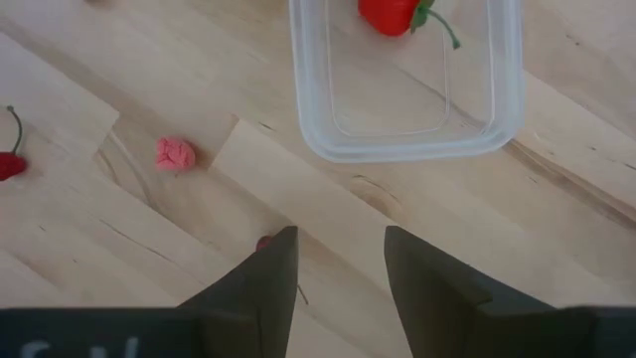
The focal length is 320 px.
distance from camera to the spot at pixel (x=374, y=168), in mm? 233 mm.
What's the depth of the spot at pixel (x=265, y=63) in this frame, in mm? 235 mm.
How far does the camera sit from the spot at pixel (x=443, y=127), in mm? 230 mm.
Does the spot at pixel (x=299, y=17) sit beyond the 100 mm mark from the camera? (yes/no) Yes.
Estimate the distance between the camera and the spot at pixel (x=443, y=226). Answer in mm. 231 mm.
